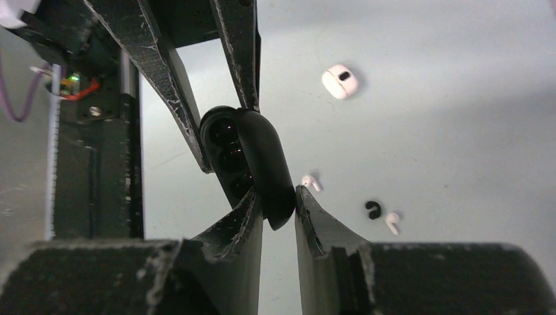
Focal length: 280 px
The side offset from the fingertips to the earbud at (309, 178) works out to 44 millimeters to the right.
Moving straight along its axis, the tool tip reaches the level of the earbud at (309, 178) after 161 millimeters.
